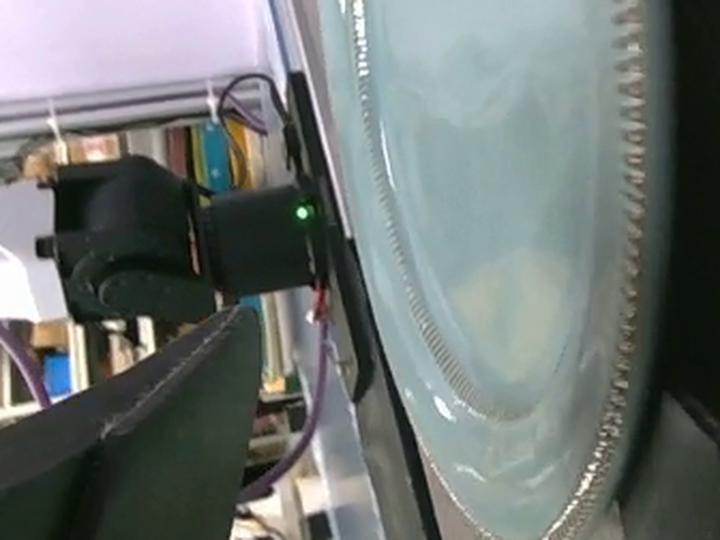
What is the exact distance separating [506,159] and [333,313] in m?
0.335

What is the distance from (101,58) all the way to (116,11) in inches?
2.41

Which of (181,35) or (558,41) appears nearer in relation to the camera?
(558,41)

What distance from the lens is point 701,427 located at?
0.295ft

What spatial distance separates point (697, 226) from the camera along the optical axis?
0.384 feet

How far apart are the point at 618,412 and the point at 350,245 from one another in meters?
0.346

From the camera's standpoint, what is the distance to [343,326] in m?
0.469

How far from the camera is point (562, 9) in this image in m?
0.138

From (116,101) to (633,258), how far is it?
2.539ft

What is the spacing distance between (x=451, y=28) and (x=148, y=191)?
305 millimetres

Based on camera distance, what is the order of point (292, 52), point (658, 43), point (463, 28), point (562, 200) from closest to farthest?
point (658, 43) < point (562, 200) < point (463, 28) < point (292, 52)

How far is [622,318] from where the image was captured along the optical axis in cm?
11.4

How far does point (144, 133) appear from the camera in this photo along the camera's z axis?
850 mm

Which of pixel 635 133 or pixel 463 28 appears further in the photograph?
pixel 463 28

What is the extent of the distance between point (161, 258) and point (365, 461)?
0.193 meters

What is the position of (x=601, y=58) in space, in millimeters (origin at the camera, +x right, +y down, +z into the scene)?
(38, -33, 128)

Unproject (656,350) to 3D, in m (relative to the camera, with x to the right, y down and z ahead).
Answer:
(0.039, 0.011, 0.108)

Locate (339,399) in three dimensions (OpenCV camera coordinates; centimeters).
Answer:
(-1.4, 9.9, 65.7)

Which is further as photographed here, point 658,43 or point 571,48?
point 571,48

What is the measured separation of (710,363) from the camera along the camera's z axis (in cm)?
12.1

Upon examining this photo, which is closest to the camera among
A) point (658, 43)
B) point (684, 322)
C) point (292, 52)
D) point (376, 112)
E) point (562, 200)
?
point (658, 43)

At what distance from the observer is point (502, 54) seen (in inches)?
6.53

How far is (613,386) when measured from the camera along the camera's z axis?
0.389ft
